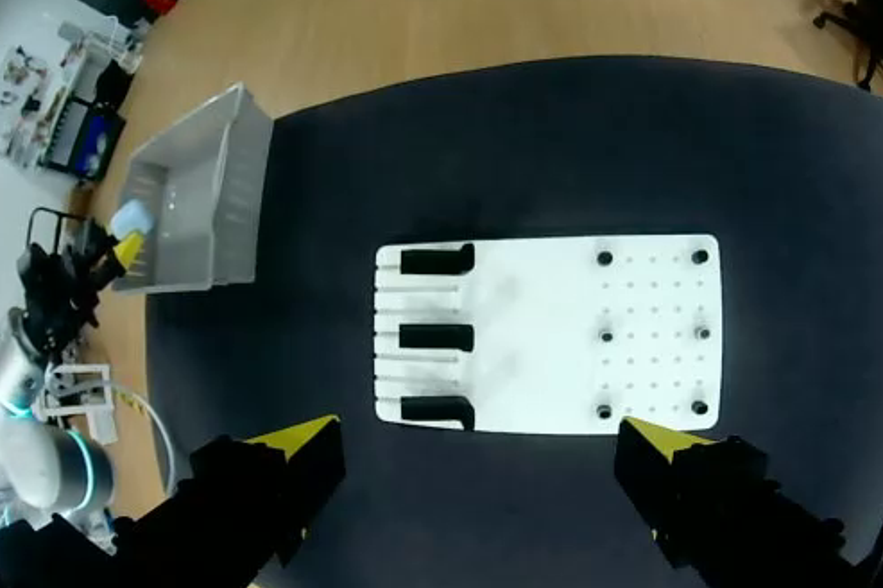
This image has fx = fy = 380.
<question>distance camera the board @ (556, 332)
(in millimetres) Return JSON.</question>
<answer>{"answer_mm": 296}</answer>
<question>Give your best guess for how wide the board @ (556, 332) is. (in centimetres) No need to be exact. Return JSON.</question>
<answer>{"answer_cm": 16}</answer>
